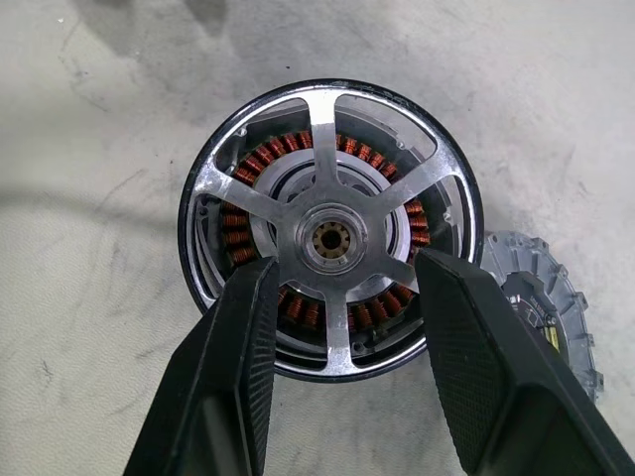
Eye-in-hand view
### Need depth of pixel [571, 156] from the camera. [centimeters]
22.6 cm.

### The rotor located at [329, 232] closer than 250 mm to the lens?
Yes.

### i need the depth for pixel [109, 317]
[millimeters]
128 mm.

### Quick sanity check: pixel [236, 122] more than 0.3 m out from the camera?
No.

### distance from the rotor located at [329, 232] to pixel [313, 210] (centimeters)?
0.8 cm.

